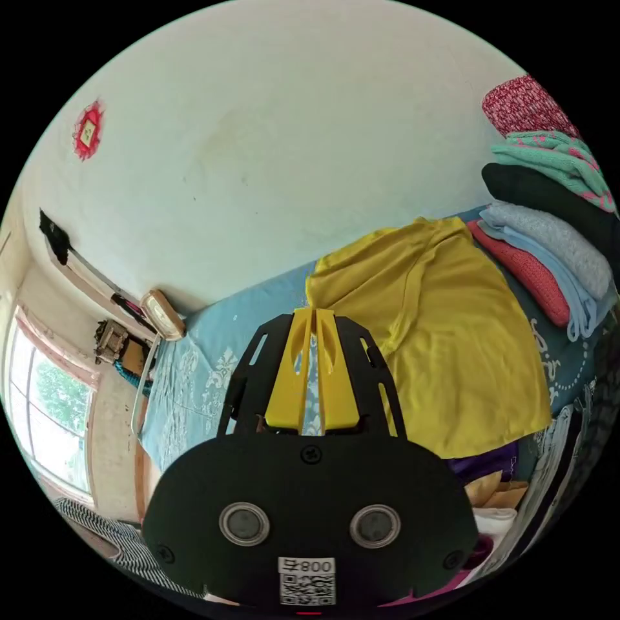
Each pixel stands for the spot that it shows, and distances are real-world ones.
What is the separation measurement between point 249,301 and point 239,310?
2.70 inches

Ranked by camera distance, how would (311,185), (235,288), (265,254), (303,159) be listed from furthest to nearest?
1. (235,288)
2. (265,254)
3. (311,185)
4. (303,159)

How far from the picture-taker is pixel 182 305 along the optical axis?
1.059 metres

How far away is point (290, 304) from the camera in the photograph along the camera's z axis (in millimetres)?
633

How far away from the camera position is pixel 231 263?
29.19 inches

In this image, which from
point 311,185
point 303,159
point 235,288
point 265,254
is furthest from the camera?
point 235,288

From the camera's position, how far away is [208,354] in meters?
0.771

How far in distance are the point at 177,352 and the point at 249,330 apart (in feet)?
2.515

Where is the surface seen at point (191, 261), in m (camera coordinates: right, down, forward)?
(-0.579, -0.258, 0.732)

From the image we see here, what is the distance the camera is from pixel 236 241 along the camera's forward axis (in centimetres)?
64.2

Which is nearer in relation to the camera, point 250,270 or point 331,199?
point 331,199

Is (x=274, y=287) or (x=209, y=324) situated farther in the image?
(x=209, y=324)

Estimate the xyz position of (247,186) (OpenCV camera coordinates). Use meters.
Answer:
(-0.202, -0.401, 0.461)

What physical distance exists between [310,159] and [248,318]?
2.007 ft

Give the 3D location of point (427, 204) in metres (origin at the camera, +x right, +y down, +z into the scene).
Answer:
(0.377, -0.366, 0.459)

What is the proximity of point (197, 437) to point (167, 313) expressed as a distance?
802 mm

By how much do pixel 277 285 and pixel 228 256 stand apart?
10.03 inches

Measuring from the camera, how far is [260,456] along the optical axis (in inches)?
1.72

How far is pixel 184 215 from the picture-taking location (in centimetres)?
52.3

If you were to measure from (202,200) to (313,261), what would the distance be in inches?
18.75

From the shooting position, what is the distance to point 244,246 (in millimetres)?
661

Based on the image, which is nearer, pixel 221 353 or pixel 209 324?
pixel 221 353

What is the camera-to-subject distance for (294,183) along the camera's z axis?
1.499 feet
